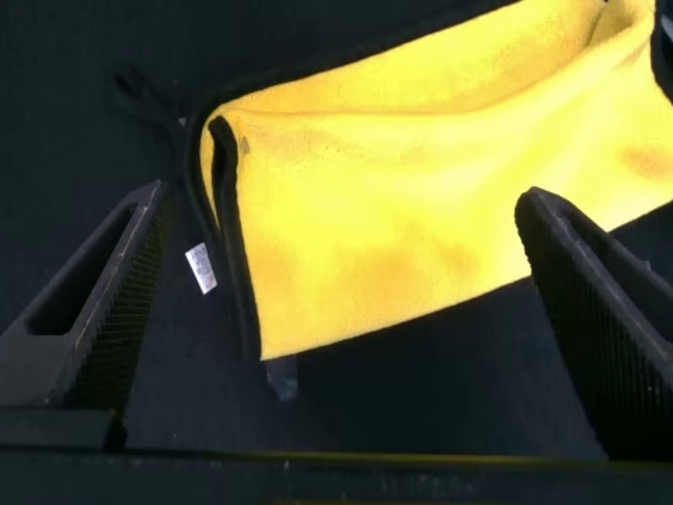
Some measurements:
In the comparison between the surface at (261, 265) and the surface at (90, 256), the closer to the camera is the surface at (90, 256).
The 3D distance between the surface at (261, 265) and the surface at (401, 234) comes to 7.5 centimetres.
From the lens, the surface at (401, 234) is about 24.2 centimetres away.
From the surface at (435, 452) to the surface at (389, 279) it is 10.7 centimetres.
